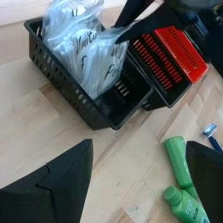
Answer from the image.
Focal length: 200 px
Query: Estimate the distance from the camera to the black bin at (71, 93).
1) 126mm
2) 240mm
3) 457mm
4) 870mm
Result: 2
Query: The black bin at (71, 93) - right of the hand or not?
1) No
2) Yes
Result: 1
